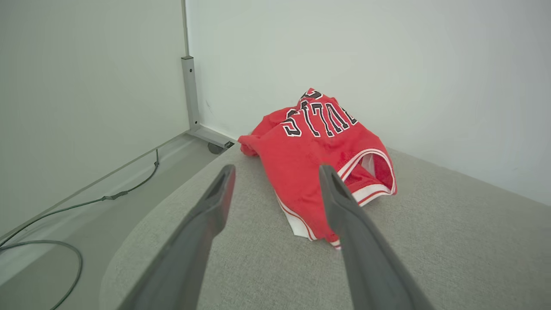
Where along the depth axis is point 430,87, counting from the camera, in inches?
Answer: approx. 20.3 in
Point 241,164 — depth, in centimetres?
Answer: approx. 36.3 cm
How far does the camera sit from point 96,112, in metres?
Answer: approx. 0.584 m
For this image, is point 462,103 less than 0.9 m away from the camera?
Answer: yes
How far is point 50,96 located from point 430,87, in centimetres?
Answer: approx. 92.6 cm
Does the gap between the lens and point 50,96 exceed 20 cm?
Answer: yes
